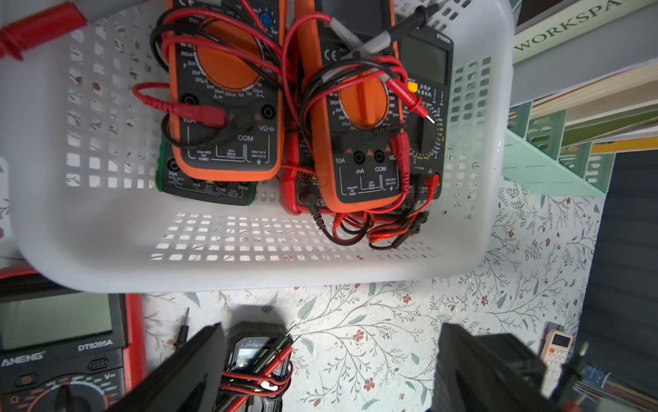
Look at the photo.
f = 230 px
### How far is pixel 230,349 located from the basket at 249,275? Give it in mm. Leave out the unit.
125

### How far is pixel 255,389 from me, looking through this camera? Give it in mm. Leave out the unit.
222

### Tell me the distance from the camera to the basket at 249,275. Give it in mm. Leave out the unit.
148

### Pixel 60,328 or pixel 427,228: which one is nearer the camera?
pixel 60,328

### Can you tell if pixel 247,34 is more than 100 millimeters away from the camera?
Yes.

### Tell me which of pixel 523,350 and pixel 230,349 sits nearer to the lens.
pixel 523,350

